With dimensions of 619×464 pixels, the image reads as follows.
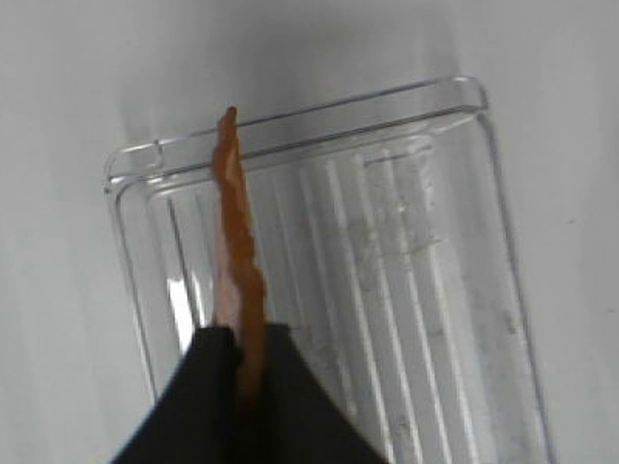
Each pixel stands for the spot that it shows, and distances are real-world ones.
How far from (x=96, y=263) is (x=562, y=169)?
0.19 meters

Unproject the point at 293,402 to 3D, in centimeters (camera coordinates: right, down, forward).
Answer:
(-0.2, 2.0, 9.3)

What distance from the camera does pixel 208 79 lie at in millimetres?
303

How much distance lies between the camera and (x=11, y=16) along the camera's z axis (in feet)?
0.96

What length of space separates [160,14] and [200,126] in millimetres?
48

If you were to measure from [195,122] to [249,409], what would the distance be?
21.8cm

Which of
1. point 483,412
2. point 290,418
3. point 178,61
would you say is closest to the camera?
point 290,418

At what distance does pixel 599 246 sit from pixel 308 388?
0.848 ft

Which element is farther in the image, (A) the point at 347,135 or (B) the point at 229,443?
(A) the point at 347,135

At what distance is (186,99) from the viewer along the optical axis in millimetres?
303

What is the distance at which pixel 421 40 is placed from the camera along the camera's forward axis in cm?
31.0

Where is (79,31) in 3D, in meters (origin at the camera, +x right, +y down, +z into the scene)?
(-0.092, -0.080, 0.296)

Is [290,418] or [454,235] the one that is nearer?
[290,418]

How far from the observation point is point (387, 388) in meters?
0.33

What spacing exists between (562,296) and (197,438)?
0.881ft

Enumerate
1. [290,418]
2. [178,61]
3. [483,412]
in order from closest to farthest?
[290,418], [178,61], [483,412]

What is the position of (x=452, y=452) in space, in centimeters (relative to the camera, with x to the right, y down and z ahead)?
(5.8, 9.0, 32.9)

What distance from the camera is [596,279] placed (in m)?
0.33

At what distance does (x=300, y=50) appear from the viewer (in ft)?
1.00

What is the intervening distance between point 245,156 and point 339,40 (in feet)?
0.20

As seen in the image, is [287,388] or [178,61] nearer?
[287,388]

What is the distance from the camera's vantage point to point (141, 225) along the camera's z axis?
0.31m

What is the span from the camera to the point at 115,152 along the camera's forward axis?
0.990 ft
